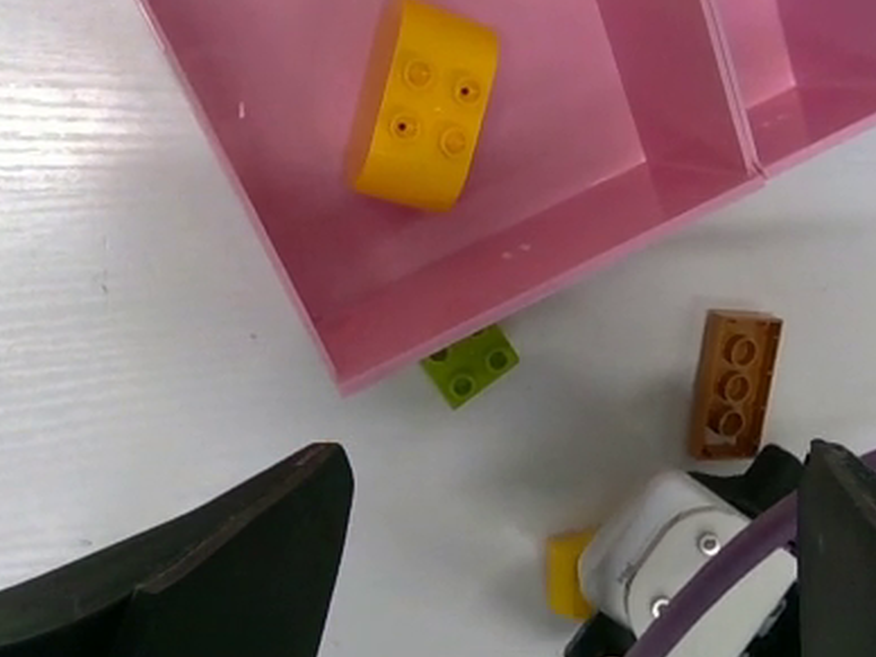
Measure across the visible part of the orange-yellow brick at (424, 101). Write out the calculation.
True span ≈ 6.1 cm
Opposite edges: (396, 204), (450, 11)
Apparent span = √((450 - 396)² + (204 - 11)²) = 200 px
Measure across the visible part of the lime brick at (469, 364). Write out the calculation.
True span ≈ 3.1 cm
Opposite edges: (437, 386), (508, 339)
Apparent span = √((508 - 437)² + (386 - 339)²) = 85 px
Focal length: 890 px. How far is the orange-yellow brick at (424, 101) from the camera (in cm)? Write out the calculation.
Distance = focal length · true span / apparent span = 890 · 6.1 / 200 = 27.1 cm
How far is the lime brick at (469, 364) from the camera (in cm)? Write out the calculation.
Distance = focal length · true span / apparent span = 890 · 3.1 / 85 = 32.5 cm
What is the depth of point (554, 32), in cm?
31.7
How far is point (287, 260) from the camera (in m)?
0.302
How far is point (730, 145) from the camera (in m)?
0.286
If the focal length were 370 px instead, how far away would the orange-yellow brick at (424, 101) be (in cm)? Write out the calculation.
Distance = focal length · true span / apparent span = 370 · 6.1 / 200 = 11.3 cm
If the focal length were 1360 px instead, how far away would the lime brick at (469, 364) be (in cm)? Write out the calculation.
Distance = focal length · true span / apparent span = 1360 · 3.1 / 85 = 49.6 cm
